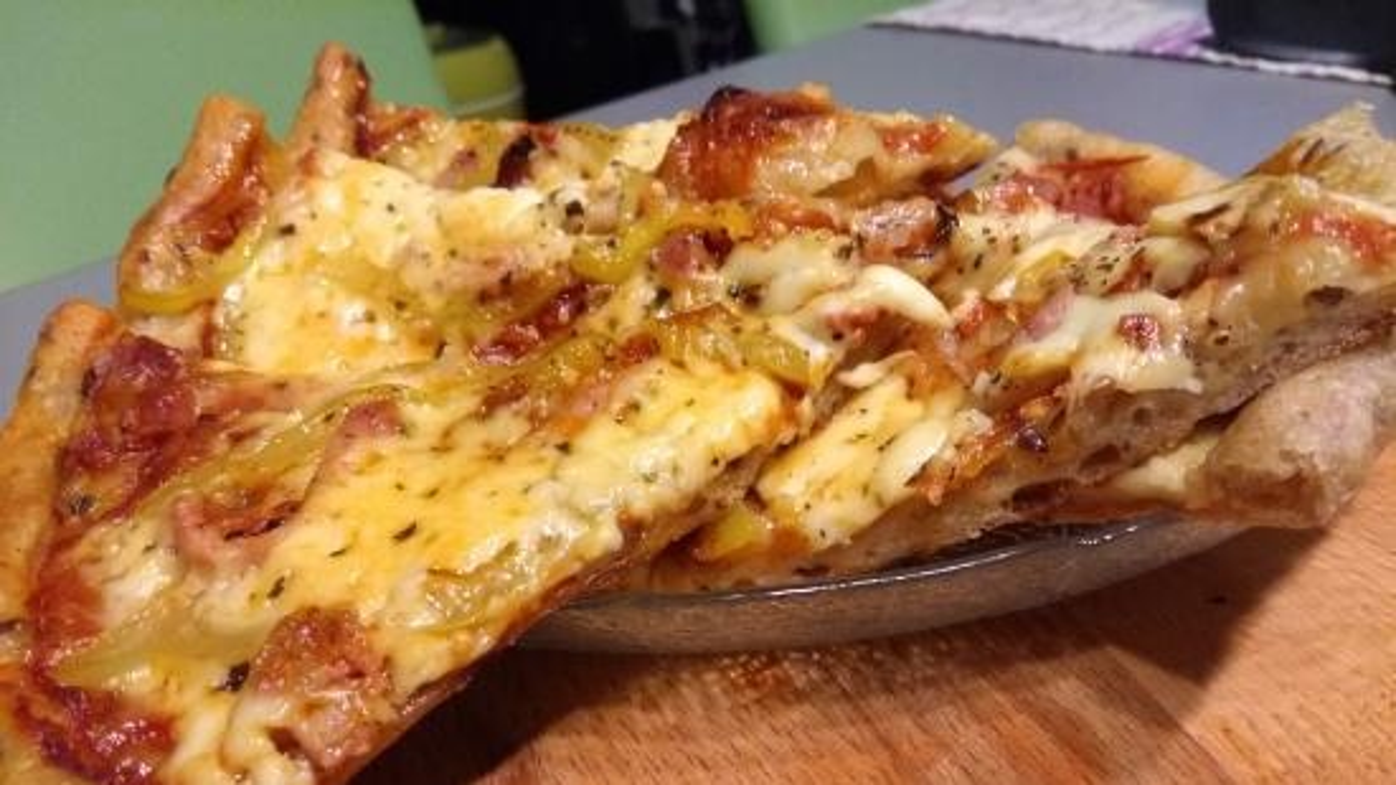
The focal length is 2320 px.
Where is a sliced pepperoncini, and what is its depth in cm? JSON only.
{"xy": [651, 234], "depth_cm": 51.7}
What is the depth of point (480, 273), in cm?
53.3
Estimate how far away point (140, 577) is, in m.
0.48
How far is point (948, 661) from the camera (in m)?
0.48
